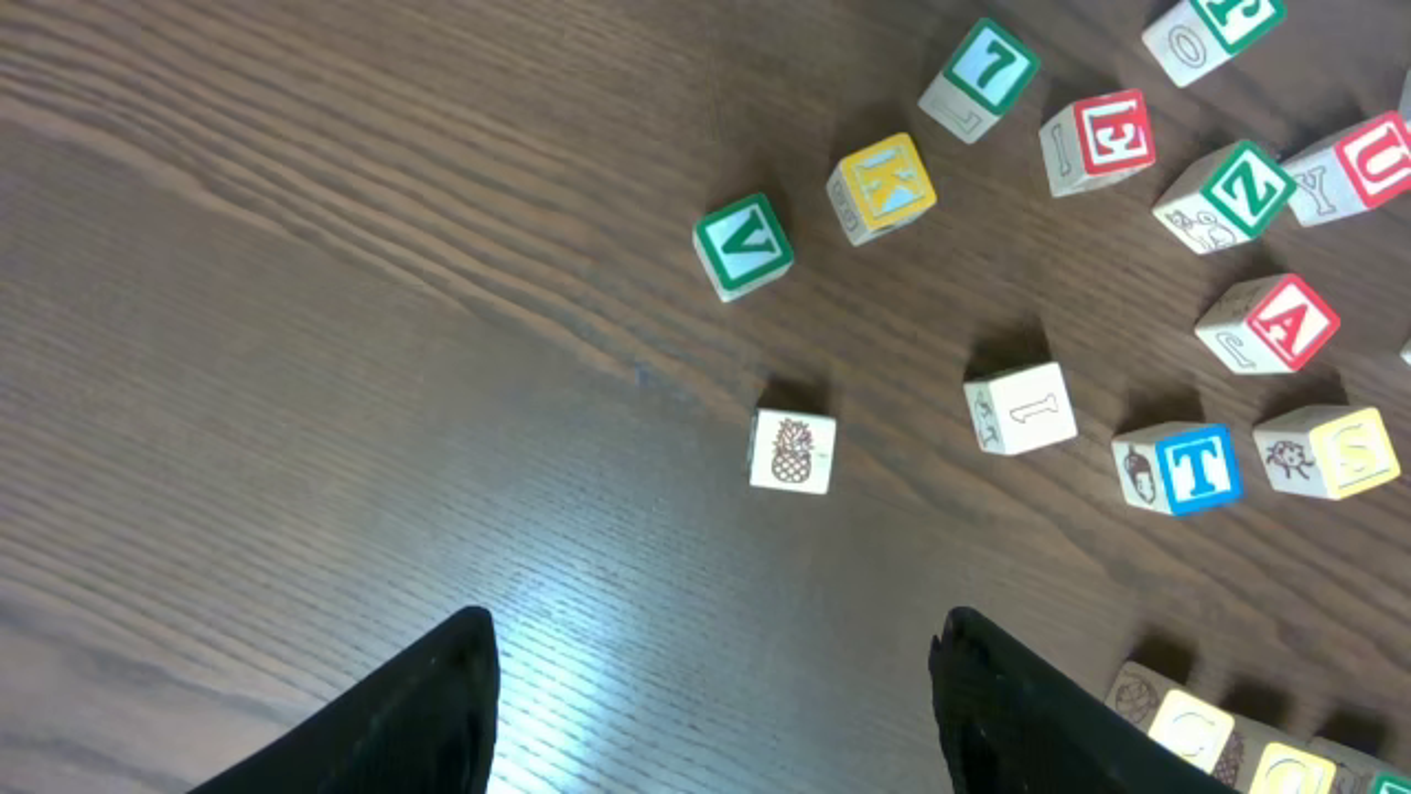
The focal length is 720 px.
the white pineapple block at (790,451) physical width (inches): 1.2
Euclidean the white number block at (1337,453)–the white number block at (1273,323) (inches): 2.3
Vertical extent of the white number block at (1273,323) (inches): 1.2
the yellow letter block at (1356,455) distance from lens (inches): 11.1
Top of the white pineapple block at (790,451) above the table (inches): 1.2
